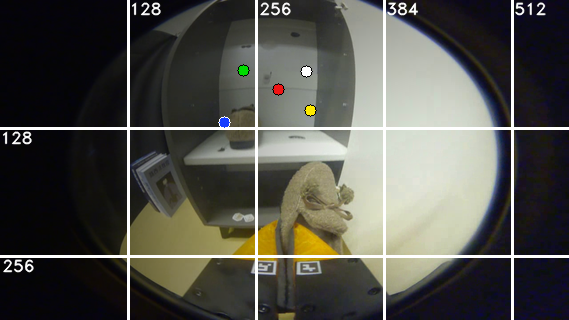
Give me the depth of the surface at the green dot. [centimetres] roughly 36.0cm
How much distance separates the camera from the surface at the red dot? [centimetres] roughly 41.5cm
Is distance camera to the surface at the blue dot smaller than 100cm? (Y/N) Y
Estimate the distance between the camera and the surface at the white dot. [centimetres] roughly 39.3cm
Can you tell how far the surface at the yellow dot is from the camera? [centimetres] roughly 46.7cm
